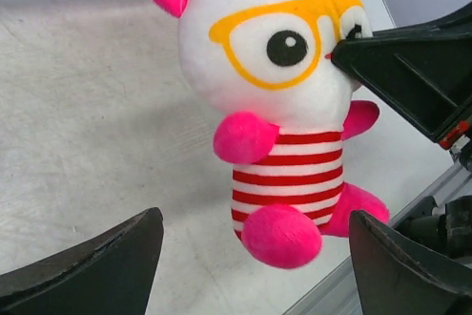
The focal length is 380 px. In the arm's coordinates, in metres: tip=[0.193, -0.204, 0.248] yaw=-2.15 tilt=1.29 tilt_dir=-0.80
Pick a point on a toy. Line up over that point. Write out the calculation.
Toy: pixel (264, 13)
Spot straight below the gripper: (106, 260)
Offset right in the picture ≈ 0.002 m
Offset up in the picture ≈ 0.101 m
Picture right, in the arm's axes = (cos(yaw), sin(yaw)) = (cos(-2.15), sin(-2.15)) = (-0.547, -0.837)
Picture up, in the arm's axes = (-sin(yaw), cos(yaw)) = (0.837, -0.547)
Move = offset right × picture right + offset up × picture up = 0.002 × (-0.547, -0.837) + 0.101 × (0.837, -0.547) = (0.083, -0.057) m
New position = tip + move = (0.193, -0.204) + (0.083, -0.057) = (0.276, -0.261) m
Distance to move = √(0.083² + (-0.057)²) = 0.101 m
Lined up to begin with (within 0.02 m)? 0.101 ≥ 0.02, so no
